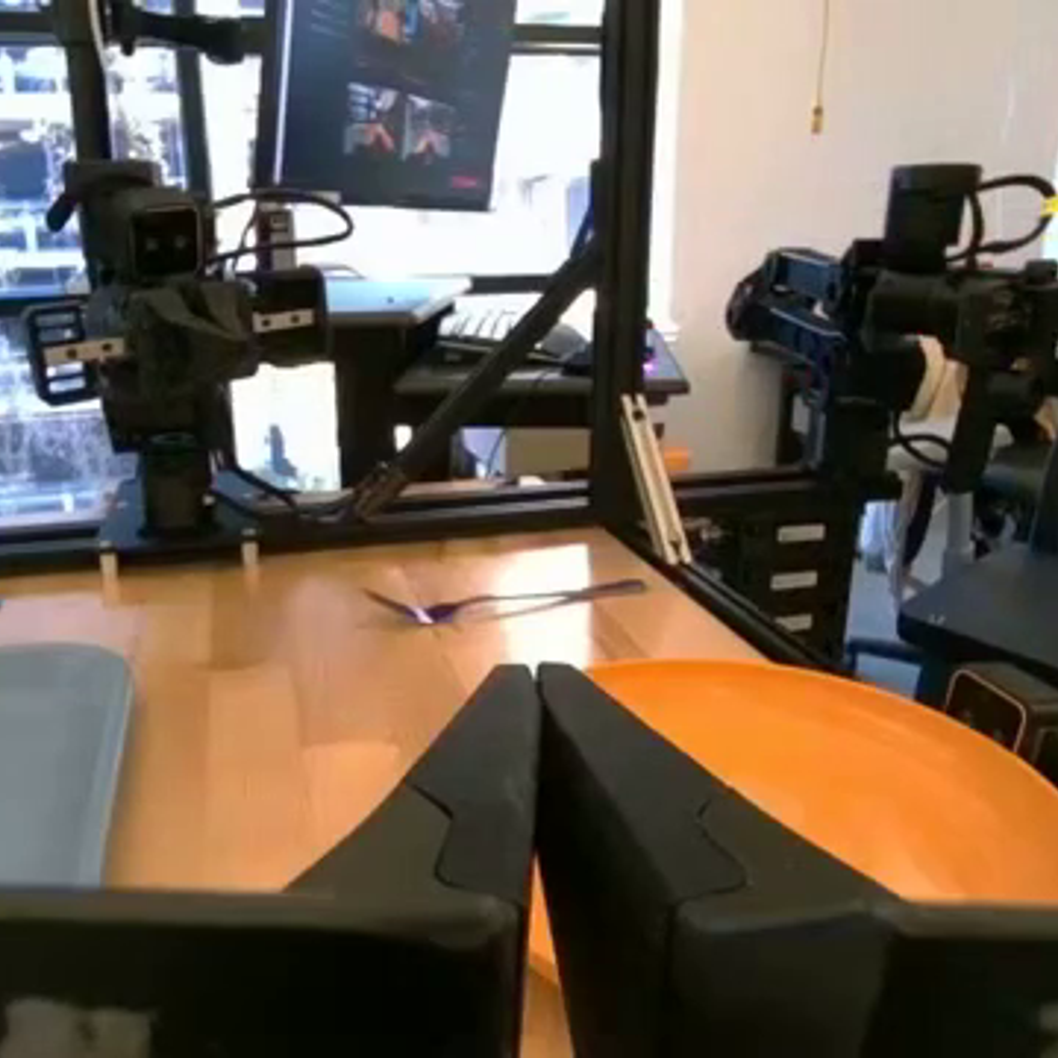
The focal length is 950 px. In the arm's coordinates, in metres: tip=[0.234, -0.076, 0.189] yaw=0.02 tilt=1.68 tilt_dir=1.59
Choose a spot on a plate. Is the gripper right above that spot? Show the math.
Plate: at (871, 809)
Going straight down, the gripper lands: below the picture
Gap right in the picture: about 0.171 m
Gap up in the picture: about 0.259 m
Picture right, in the arm's axes = (cos(yaw), sin(yaw)) = (cos(0.02), sin(0.02)) = (1.000, 0.020)
Picture up, in the arm's axes = (-sin(yaw), cos(yaw)) = (-0.020, 1.000)
Move = gap right * picture right + gap up * picture up = 0.171 * (1.000, 0.020) + 0.259 * (-0.020, 1.000) = (0.166, 0.262) m
Goal = tip + move = (0.234, -0.076) + (0.166, 0.262) = (0.400, 0.186) m
Distance to move = sqrt(0.166^2 + 0.262^2) = 0.310 m
Lined up (within 0.02 m)? 0.310 >= 0.02, so no
